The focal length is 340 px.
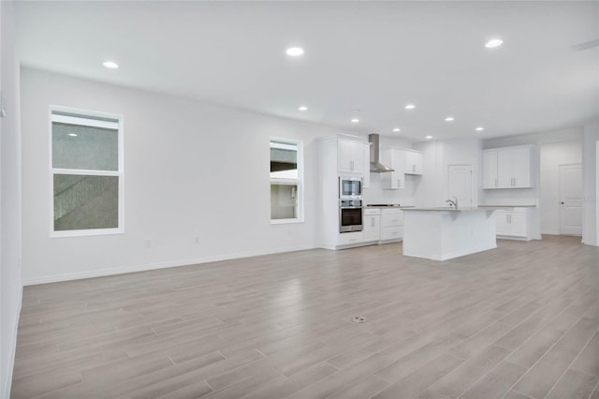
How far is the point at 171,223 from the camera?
541 cm

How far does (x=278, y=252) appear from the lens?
6.75 m

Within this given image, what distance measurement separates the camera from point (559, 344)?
2479 mm

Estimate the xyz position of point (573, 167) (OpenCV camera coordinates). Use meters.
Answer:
(7.62, -0.90, 9.36)

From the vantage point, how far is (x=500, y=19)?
3.10 metres

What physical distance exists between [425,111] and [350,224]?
9.04 feet

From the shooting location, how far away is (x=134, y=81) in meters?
4.72

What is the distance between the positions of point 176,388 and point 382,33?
3.45 metres

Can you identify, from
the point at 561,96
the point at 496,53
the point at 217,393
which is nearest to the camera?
the point at 217,393

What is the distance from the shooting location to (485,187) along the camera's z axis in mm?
9578

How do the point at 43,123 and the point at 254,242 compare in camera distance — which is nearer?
the point at 43,123

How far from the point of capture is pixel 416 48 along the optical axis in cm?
370

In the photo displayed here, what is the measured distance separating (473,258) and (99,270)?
604cm

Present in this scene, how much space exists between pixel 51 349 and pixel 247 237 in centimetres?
399

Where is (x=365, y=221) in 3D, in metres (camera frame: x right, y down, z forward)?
(1.52, 0.51, 7.75)

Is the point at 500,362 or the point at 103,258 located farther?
the point at 103,258

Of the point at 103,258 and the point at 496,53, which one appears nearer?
the point at 496,53

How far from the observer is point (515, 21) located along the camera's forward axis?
3145 mm

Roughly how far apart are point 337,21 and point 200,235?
4.00 m

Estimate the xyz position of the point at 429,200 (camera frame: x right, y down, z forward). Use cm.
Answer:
(379, 4, 983)

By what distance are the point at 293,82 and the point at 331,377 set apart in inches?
154

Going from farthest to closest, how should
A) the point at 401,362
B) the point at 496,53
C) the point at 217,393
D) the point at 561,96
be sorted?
the point at 561,96
the point at 496,53
the point at 401,362
the point at 217,393

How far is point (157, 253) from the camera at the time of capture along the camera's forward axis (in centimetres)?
526
